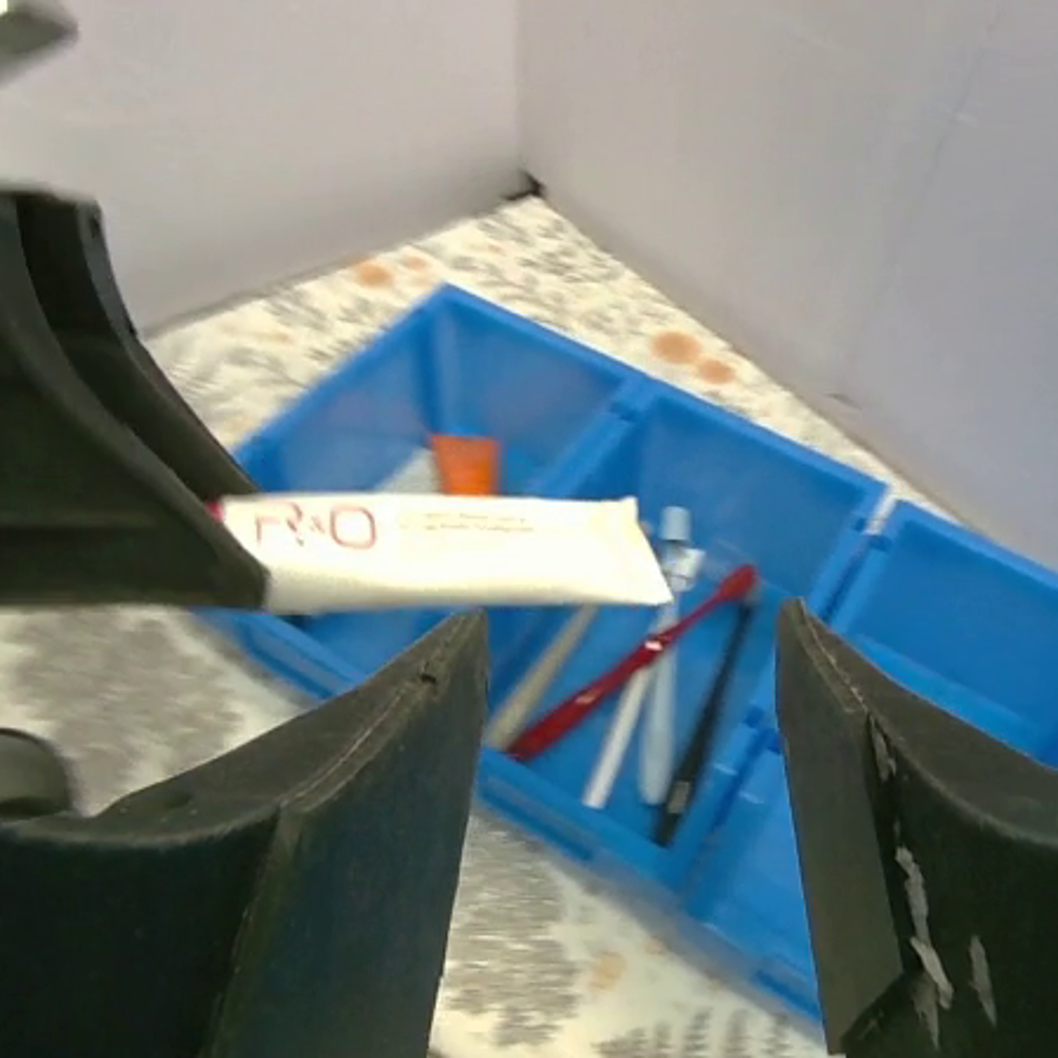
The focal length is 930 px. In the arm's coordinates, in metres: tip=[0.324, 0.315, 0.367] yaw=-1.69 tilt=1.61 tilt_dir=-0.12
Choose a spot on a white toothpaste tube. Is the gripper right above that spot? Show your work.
White toothpaste tube: pixel (338, 550)
Where the gripper would land: below the picture
Offset right in the picture ≈ -0.078 m
Offset up in the picture ≈ 0.088 m
Picture right, in the arm's axes = (cos(yaw), sin(yaw)) = (cos(-1.69), sin(-1.69)) = (-0.119, -0.993)
Picture up, in the arm's axes = (-sin(yaw), cos(yaw)) = (0.993, -0.119)
Move = offset right · picture right + offset up · picture up = -0.078 · (-0.119, -0.993) + 0.088 · (0.993, -0.119) = (0.097, 0.067) m
Goal = tip + move = (0.324, 0.315) + (0.097, 0.067) = (0.421, 0.382) m
Distance to move = √(0.097² + 0.067²) = 0.118 m
Lined up (within 0.02 m)? 0.118 ≥ 0.02, so no
